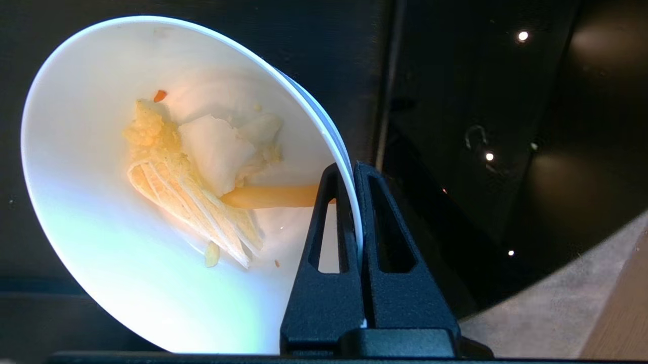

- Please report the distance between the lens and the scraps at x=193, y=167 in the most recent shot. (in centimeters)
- 14.4cm.
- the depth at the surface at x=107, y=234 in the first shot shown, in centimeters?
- 13.4cm.
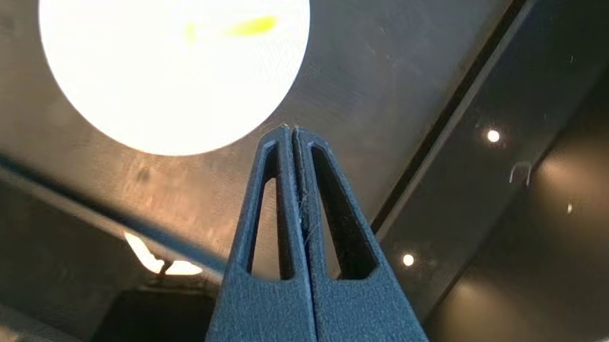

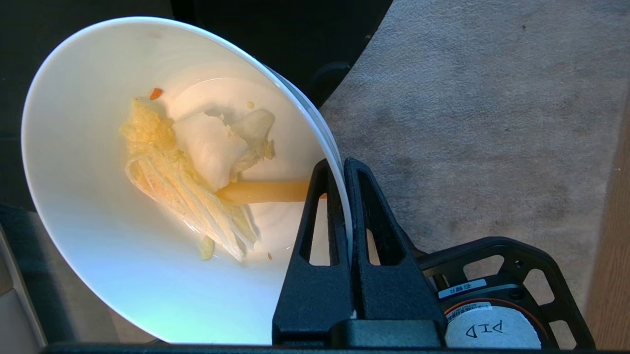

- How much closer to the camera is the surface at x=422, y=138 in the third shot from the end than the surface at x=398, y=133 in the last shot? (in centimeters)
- 54.3cm.
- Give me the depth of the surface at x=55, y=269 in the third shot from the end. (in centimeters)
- 24.8cm.
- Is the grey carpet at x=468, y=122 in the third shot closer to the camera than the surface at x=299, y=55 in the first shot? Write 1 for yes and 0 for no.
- 0
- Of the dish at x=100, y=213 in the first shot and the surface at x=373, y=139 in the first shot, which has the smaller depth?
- The dish at x=100, y=213 in the first shot.
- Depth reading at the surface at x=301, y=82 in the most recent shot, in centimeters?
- 32.4cm.
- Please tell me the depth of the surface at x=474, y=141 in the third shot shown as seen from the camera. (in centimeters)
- 72.5cm.
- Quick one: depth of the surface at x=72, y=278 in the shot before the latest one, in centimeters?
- 27.6cm.
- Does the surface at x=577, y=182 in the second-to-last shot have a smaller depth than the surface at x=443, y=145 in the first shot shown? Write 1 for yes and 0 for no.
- 0
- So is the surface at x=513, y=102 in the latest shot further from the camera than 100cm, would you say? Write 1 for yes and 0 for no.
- 0
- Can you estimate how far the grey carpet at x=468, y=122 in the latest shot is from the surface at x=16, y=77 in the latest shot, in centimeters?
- 78.2cm.
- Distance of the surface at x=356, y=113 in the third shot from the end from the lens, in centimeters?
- 19.6cm.
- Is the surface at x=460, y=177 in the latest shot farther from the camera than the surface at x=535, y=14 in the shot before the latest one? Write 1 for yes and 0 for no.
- 1
